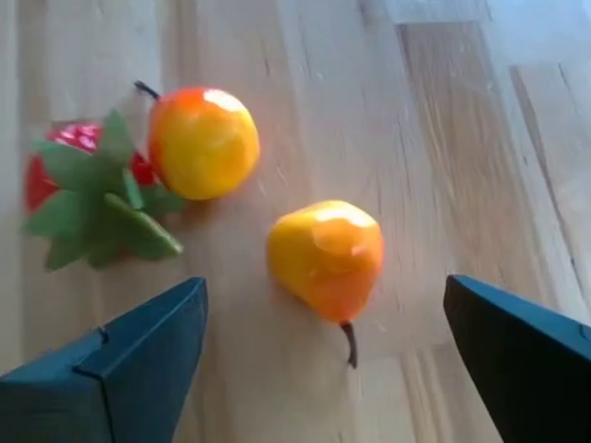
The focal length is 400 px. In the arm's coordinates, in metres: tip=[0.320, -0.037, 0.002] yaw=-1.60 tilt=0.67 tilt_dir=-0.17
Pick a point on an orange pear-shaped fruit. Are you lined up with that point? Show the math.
Orange pear-shaped fruit: pixel (324, 257)
Where the gripper would land if lowered straight down: (335, 290)
Error right in the image ≈ -0.005 m
Error up in the image ≈ 0.007 m
Image right, in the arm's axes = (cos(yaw), sin(yaw)) = (cos(-1.60), sin(-1.60)) = (-0.029, -1.000)
Image up, in the arm's axes = (-sin(yaw), cos(yaw)) = (1.000, -0.029)
Move = error right × image right + error up × image up = -0.005 × (-0.029, -1.000) + 0.007 × (1.000, -0.029) = (0.007, 0.005) m
Target = tip + move = (0.320, -0.037) + (0.007, 0.005) = (0.327, -0.032) m
Length of the move = √(0.007² + 0.005²) = 0.009 m
Lined up (within 0.02 m)? 0.009 < 0.02, so yes
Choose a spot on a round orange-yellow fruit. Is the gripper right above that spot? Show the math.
Round orange-yellow fruit: pixel (202, 140)
Where the gripper would land if lowered straight down: (335, 290)
Error right in the image ≈ -0.037 m
Error up in the image ≈ 0.037 m
Image right, in the arm's axes = (cos(yaw), sin(yaw)) = (cos(-1.60), sin(-1.60)) = (-0.029, -1.000)
Image up, in the arm's axes = (-sin(yaw), cos(yaw)) = (1.000, -0.029)
Move = error right × image right + error up × image up = -0.037 × (-0.029, -1.000) + 0.037 × (1.000, -0.029) = (0.038, 0.036) m
Target = tip + move = (0.320, -0.037) + (0.038, 0.036) = (0.358, -0.001) m
Length of the move = √(0.038² + 0.036²) = 0.052 m
Lined up (within 0.02 m)? 0.052 ≥ 0.02, so no
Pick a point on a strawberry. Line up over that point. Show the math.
Strawberry: pixel (79, 191)
Where the gripper would land if lowered straight down: (335, 290)
Error right in the image ≈ -0.066 m
Error up in the image ≈ 0.022 m
Image right, in the arm's axes = (cos(yaw), sin(yaw)) = (cos(-1.60), sin(-1.60)) = (-0.029, -1.000)
Image up, in the arm's axes = (-sin(yaw), cos(yaw)) = (1.000, -0.029)
Move = error right × image right + error up × image up = -0.066 × (-0.029, -1.000) + 0.022 × (1.000, -0.029) = (0.024, 0.065) m
Target = tip + move = (0.320, -0.037) + (0.024, 0.065) = (0.344, 0.028) m
Length of the move = √(0.024² + 0.065²) = 0.069 m
Lined up before moving (within 0.02 m)? 0.069 ≥ 0.02, so no
